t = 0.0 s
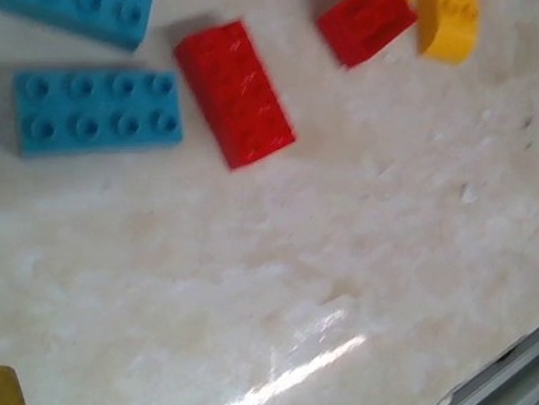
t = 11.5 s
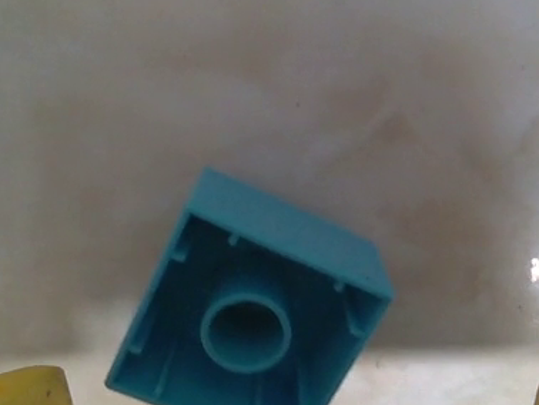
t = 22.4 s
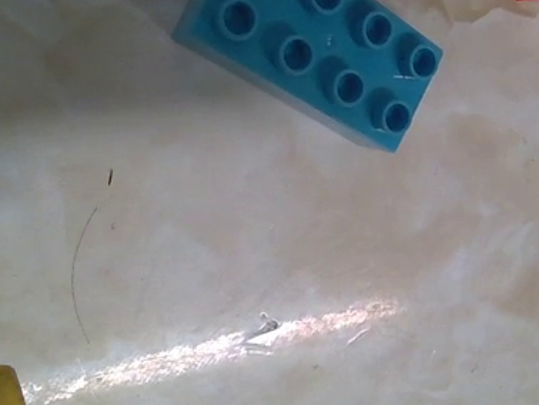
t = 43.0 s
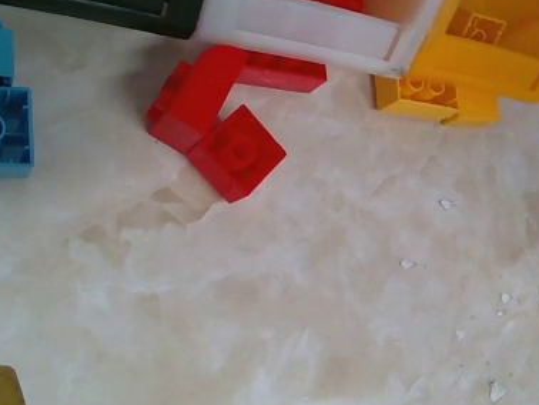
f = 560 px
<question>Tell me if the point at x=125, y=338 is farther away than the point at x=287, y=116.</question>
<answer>No.</answer>
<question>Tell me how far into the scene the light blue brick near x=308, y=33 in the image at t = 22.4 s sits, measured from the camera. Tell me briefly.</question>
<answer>Around 13.5 centimetres.</answer>
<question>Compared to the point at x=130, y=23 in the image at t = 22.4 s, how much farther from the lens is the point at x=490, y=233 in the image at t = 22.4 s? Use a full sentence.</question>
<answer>The point at x=490, y=233 in the image at t = 22.4 s is 5.6 centimetres farther back.</answer>
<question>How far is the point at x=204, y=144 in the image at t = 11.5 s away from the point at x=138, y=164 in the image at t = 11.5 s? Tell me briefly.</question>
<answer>My estimate is 1.2 centimetres.</answer>
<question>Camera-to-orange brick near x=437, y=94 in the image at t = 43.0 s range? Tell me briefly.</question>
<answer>32.7 centimetres from the camera.</answer>
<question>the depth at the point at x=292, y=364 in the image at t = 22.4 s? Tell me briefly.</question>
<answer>It's roughly 17.6 centimetres from the lens.</answer>
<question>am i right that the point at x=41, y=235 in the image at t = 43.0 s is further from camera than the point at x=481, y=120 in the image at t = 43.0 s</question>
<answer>No.</answer>
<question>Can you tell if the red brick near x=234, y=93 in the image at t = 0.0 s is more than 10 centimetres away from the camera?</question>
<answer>Yes.</answer>
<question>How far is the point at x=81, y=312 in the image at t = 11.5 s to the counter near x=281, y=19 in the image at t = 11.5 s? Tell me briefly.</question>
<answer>6.4 centimetres or so.</answer>
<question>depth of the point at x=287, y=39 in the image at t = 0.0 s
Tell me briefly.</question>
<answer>Somewhere near 29.2 centimetres.</answer>
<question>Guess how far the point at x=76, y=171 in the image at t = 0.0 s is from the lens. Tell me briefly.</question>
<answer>Maybe 24.0 centimetres.</answer>
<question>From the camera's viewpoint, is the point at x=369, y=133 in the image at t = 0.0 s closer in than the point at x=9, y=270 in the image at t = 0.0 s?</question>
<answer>No.</answer>
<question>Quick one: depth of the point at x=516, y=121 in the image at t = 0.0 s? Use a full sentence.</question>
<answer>The camera is 36.9 centimetres from the point at x=516, y=121 in the image at t = 0.0 s.</answer>
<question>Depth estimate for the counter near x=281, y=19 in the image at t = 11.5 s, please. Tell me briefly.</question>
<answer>It's 8.8 centimetres away.</answer>
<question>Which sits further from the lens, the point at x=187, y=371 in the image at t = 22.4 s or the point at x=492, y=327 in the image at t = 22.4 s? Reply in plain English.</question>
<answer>The point at x=492, y=327 in the image at t = 22.4 s, by depth.</answer>
